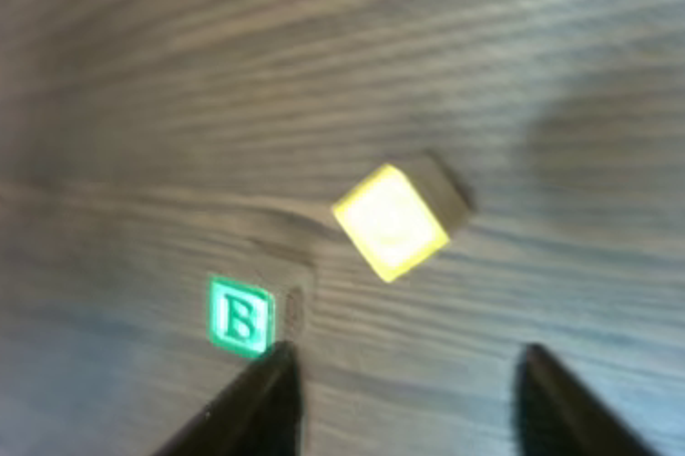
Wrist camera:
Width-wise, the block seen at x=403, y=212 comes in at 40 mm.
